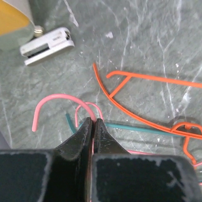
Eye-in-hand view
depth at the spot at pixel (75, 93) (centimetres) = 34
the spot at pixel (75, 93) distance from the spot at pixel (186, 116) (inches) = 9
